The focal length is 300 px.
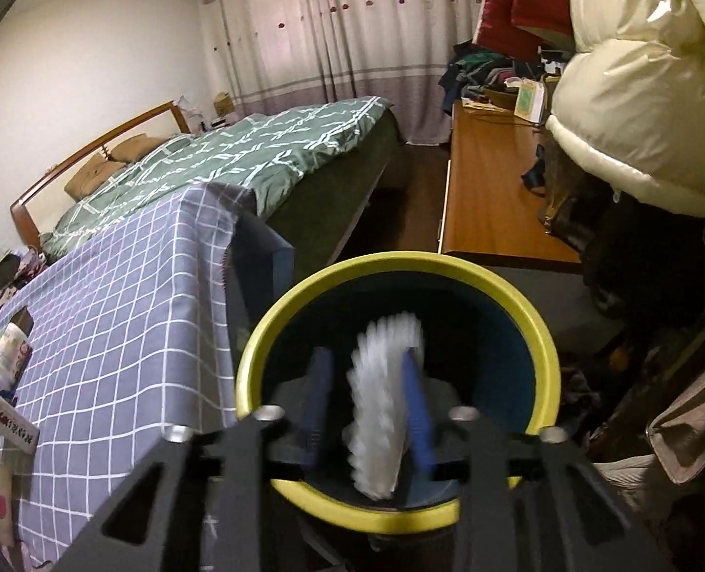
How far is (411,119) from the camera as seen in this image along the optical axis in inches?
94.86

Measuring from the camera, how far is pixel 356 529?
4.76 inches

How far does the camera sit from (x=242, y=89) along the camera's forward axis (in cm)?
259.3

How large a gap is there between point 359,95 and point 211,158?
5.757ft

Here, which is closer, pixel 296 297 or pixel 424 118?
pixel 296 297

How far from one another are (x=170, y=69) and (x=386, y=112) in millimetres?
2442

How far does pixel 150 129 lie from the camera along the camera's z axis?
206.3cm

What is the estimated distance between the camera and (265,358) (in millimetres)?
230

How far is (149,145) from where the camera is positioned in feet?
6.29

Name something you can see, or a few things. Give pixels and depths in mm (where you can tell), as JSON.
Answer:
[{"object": "white foam wrap", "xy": [385, 403]}, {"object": "yellow-rimmed trash bin", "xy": [539, 330], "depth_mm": 191}]

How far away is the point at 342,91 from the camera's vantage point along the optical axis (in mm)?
2415

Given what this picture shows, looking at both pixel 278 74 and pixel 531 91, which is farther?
pixel 278 74

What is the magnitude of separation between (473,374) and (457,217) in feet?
1.16

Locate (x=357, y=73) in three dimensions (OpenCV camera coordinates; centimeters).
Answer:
(2.4, -194.9, 226.7)

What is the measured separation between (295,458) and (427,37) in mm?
2877

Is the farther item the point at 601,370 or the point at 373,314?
the point at 601,370

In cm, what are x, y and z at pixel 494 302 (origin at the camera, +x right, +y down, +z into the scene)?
(12.2, 1.4, 23.9)

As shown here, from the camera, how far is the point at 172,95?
7.317 ft
